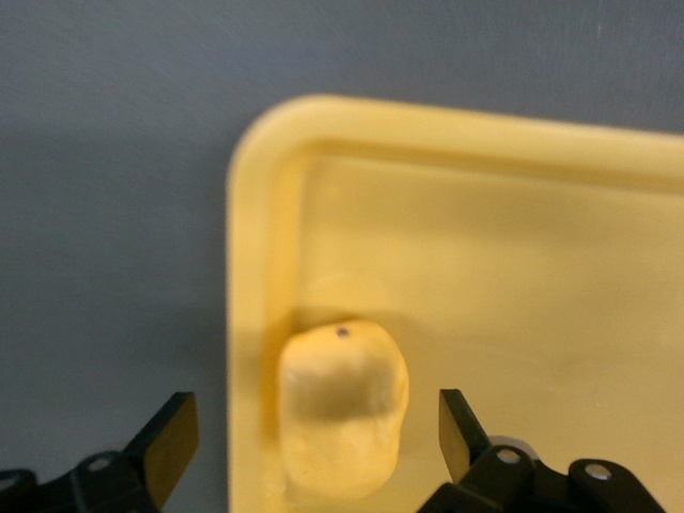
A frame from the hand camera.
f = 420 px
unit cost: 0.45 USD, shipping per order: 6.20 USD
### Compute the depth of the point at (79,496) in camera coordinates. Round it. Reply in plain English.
The distance between the lens and the point at (79,496) is 4 inches.

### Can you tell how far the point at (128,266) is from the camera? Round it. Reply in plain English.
From the lens, the point at (128,266) is about 8 inches away.

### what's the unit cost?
0.45 USD

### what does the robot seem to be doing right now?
picking up or placing a potato-like object

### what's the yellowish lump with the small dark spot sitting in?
the yellow tray

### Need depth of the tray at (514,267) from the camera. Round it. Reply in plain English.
Relative to the camera, the tray at (514,267) sits at a depth of 8 inches.

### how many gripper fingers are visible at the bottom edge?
two

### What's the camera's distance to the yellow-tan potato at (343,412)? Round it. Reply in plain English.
The yellow-tan potato at (343,412) appears at a camera distance of 7 inches.

